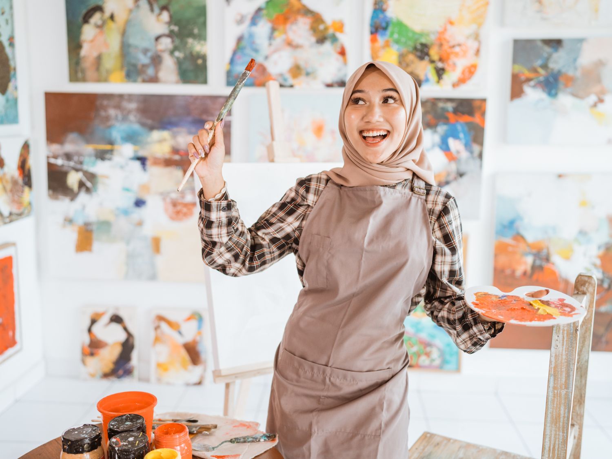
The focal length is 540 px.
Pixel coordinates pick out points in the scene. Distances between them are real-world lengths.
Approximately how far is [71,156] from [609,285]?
3.01m

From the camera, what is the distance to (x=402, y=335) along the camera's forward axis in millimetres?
1403

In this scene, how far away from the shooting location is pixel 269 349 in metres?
2.04

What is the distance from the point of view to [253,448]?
1.27 meters

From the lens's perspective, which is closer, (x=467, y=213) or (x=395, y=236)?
(x=395, y=236)

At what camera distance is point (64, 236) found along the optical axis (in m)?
3.03

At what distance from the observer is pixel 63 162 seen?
2.97 metres

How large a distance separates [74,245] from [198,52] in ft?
4.20

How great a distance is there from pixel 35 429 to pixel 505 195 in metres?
2.64

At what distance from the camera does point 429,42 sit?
108 inches

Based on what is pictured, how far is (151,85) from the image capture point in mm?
2883

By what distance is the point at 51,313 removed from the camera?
10.4 ft

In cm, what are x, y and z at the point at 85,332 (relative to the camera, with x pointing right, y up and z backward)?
(-127, -59, -311)

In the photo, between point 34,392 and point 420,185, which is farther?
point 34,392

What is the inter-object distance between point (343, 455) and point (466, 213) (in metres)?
1.86

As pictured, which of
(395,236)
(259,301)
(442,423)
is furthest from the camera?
(442,423)

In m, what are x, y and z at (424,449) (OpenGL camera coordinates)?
(0.42, -0.77, -1.88)

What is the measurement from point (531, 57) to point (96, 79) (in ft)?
7.47

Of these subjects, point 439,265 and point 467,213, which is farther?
point 467,213

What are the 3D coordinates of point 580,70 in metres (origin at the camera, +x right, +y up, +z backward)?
(1.39, 0.80, -2.73)

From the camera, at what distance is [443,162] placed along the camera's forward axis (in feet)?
9.34

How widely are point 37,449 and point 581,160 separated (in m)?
2.76

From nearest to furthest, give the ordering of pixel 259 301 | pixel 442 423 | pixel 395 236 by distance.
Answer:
pixel 395 236
pixel 259 301
pixel 442 423
